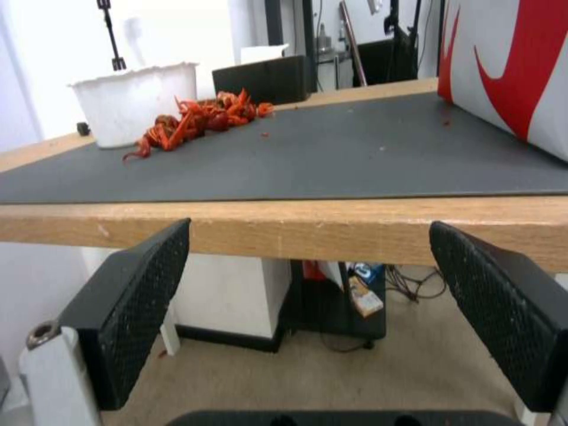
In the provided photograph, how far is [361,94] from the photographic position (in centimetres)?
64.0

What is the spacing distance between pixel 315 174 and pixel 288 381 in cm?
97.9

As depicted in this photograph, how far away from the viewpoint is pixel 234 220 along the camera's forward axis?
0.198 meters

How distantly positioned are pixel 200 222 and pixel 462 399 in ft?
3.535

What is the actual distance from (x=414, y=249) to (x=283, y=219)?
0.261ft

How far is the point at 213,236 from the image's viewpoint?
206 millimetres

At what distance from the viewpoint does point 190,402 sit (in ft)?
3.508

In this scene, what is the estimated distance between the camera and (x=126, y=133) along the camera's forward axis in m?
0.486

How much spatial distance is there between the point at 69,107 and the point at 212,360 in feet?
3.129

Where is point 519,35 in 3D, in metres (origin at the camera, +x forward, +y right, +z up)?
(0.211, 0.174, 0.099)

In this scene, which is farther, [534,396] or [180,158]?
[180,158]

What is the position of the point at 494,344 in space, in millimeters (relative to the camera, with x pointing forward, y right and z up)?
(85, 63, -30)

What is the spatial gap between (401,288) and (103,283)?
57.60 inches

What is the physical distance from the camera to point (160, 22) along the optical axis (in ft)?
2.982

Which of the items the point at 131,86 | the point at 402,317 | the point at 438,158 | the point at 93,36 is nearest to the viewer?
the point at 438,158

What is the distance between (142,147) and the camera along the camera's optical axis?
40.5 centimetres

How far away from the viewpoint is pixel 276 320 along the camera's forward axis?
3.990 feet

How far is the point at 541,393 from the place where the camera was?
0.232 ft

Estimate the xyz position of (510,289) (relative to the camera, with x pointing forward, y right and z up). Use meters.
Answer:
(0.079, 0.063, -0.016)

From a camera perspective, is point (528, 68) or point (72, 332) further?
point (528, 68)

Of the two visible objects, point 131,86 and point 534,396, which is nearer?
point 534,396

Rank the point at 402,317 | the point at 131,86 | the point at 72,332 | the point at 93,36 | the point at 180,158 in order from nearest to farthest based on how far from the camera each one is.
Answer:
the point at 72,332, the point at 180,158, the point at 131,86, the point at 93,36, the point at 402,317

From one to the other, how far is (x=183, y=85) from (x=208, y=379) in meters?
0.926
